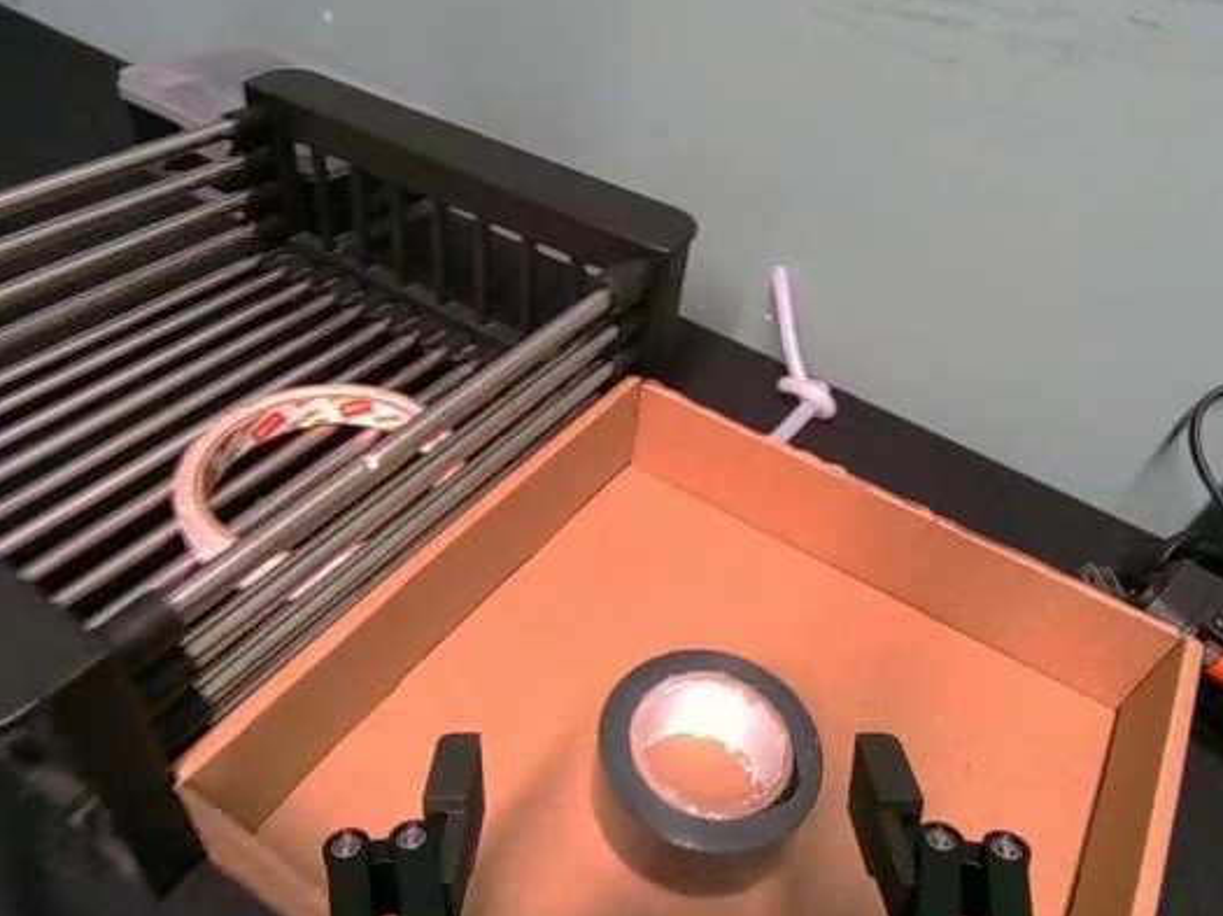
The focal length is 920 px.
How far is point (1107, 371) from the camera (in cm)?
34.9
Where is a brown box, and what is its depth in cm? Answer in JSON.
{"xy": [660, 530], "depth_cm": 33.4}
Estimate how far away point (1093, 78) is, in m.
0.303
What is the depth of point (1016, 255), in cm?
34.7
